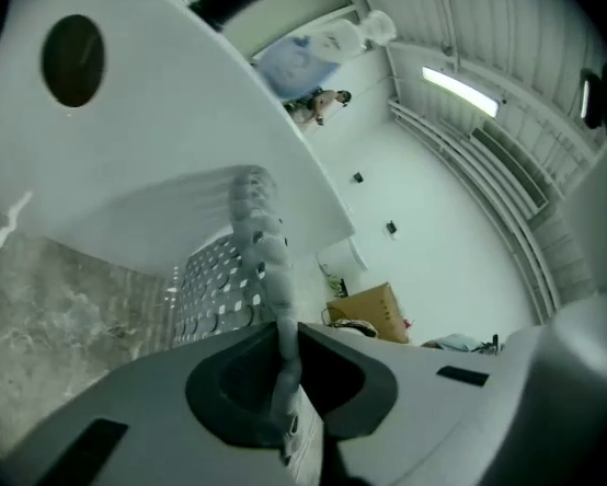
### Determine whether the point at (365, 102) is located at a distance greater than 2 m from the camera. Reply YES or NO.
YES

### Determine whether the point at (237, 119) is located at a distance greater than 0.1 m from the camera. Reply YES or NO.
YES

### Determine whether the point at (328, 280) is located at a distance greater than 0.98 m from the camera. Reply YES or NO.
YES

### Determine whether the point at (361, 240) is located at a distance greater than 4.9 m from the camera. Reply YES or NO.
NO

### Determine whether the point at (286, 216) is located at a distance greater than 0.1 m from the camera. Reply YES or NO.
YES

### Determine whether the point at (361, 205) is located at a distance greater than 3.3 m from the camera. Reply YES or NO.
NO

